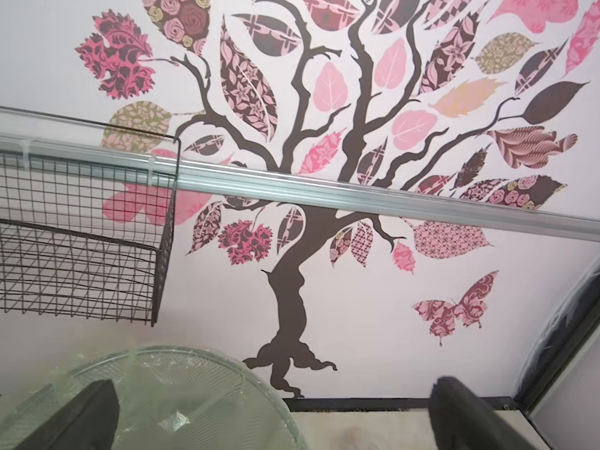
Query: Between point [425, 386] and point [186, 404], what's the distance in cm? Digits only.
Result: 59.6
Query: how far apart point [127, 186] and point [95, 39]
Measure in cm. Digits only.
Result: 16.8
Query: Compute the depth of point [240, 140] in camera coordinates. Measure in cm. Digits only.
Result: 43.4
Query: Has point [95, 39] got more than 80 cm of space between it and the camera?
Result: no
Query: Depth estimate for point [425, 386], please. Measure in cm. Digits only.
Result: 77.2
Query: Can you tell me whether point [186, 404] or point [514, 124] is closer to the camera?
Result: point [186, 404]
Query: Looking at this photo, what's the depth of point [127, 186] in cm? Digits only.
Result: 42.5
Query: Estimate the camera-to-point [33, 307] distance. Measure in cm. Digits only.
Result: 46.5
